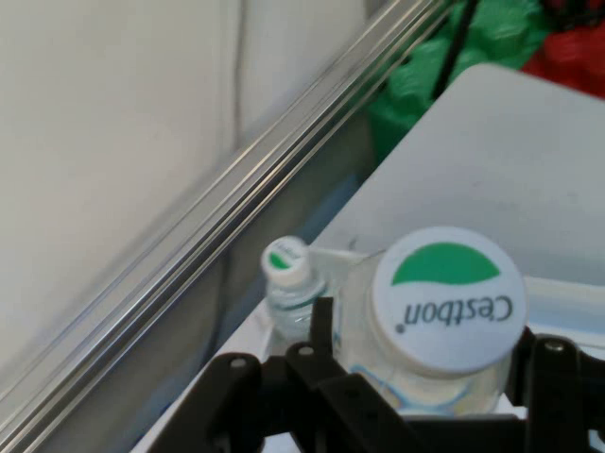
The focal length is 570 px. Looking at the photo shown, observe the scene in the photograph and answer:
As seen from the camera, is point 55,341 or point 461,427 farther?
point 55,341

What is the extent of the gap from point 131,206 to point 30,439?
25.8 centimetres

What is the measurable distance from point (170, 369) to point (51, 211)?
0.977 ft

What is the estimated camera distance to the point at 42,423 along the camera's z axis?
581 millimetres

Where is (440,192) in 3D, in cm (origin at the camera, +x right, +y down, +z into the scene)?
(15.2, -3.8, 63.7)

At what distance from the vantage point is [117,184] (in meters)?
0.608

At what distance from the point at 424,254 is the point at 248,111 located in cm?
61.7

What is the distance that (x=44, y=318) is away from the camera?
0.602 m

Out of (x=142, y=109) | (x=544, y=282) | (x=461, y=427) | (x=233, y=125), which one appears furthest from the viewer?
(x=233, y=125)

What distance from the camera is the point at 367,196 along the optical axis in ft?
2.156

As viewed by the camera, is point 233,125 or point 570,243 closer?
point 570,243

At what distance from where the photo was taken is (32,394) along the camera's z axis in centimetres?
57.4

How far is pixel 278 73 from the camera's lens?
2.425 ft

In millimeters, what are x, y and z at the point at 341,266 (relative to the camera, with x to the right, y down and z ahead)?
(35, 38, 523)

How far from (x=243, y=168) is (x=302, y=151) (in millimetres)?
83

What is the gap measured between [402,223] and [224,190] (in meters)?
0.218

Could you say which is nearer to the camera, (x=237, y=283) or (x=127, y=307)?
(x=127, y=307)

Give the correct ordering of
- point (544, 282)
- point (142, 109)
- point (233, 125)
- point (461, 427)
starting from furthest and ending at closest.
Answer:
point (233, 125)
point (142, 109)
point (544, 282)
point (461, 427)

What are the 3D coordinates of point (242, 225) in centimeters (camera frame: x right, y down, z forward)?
(-7.7, -0.1, 72.2)

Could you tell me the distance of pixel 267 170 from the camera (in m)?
0.715

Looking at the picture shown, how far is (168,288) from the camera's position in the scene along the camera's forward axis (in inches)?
25.52

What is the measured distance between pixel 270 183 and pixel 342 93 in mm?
162

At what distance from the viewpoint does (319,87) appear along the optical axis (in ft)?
2.565
